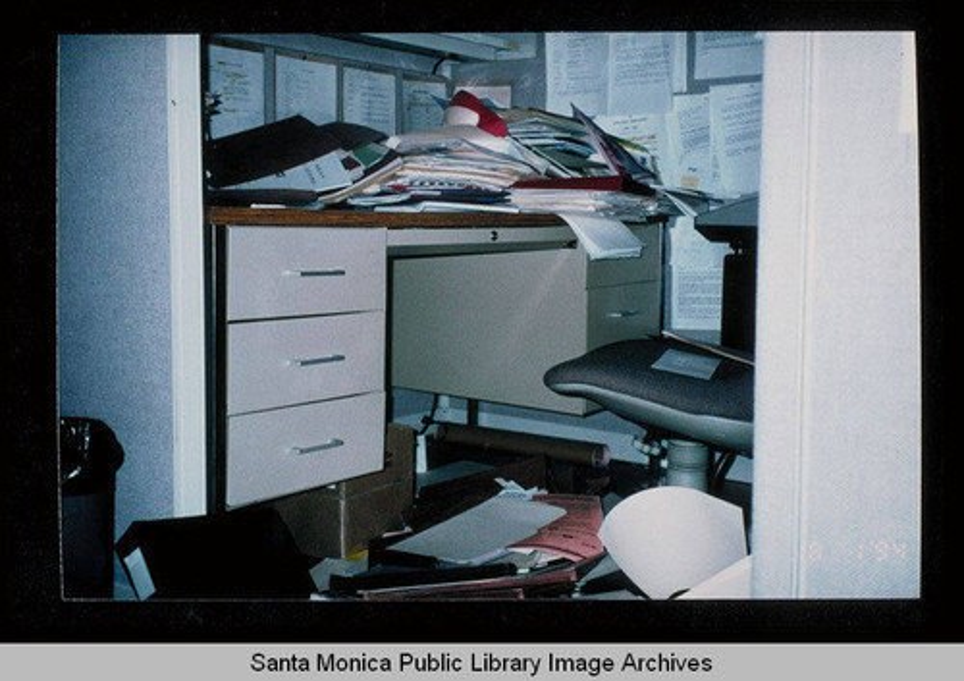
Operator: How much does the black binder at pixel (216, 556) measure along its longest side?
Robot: Around 1.1 ft
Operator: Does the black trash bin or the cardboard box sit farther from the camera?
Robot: The cardboard box
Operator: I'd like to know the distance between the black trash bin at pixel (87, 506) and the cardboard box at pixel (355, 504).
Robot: Around 2.0 ft
